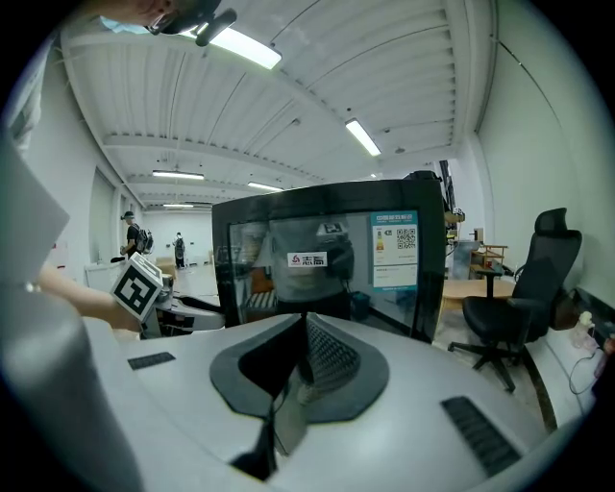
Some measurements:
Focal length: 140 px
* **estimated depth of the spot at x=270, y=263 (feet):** 0.7
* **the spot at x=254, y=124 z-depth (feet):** 6.2
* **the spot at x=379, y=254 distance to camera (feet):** 0.6
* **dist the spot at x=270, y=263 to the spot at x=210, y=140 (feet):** 10.4
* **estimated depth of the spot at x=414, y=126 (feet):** 6.0
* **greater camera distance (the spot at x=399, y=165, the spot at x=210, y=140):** spot at x=399, y=165
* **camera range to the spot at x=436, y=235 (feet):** 0.6
